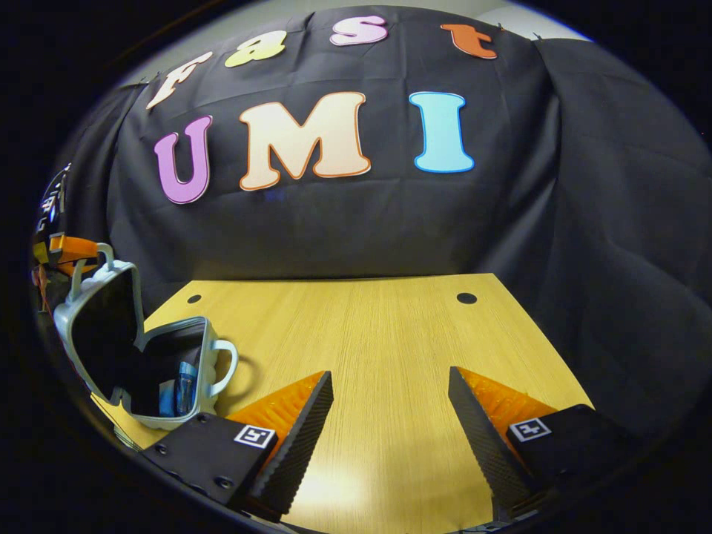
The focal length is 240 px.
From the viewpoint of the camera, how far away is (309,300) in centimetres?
65.8

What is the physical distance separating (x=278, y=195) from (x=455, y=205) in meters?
0.508

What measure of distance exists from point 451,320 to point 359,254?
1.116ft

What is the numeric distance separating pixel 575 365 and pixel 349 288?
895 millimetres

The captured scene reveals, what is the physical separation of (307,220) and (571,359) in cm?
107.8

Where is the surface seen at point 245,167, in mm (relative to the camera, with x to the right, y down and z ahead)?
(-332, -328, 588)

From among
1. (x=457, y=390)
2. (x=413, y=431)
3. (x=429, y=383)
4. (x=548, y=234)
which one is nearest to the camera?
(x=457, y=390)

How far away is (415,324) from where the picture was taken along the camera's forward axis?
528 millimetres

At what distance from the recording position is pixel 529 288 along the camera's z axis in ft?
2.426

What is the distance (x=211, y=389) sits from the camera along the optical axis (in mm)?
314

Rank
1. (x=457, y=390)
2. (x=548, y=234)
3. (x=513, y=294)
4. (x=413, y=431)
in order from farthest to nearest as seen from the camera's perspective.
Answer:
(x=513, y=294)
(x=548, y=234)
(x=413, y=431)
(x=457, y=390)

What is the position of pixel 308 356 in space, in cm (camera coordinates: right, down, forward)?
(-10.5, 20.9, 45.8)

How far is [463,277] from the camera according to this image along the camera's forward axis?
0.722m

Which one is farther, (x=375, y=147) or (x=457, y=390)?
(x=375, y=147)

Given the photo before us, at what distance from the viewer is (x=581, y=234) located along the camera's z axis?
1.636 feet

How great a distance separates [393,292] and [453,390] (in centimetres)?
53.9

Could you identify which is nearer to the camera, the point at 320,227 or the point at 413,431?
the point at 413,431

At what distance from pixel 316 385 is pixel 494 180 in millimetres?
728

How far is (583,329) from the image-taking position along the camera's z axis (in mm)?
500

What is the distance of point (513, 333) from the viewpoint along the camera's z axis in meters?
0.442

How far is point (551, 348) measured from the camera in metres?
0.362

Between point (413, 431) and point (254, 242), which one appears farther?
point (254, 242)

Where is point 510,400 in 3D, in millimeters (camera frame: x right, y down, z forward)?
(78, 79, 85)
